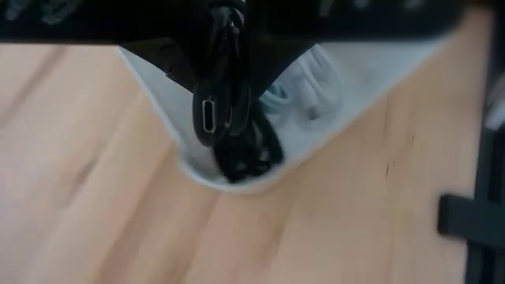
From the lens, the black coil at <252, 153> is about 16.4 cm away.
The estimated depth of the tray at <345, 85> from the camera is 17.5 cm.
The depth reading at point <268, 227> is 15.6 cm.
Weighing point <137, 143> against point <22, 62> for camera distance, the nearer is point <137, 143>.
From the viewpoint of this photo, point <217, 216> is 16.0 cm away.
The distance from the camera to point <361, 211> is 15.5 cm.
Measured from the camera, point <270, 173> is 16.1 cm away.
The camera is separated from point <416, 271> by 14.2 cm.
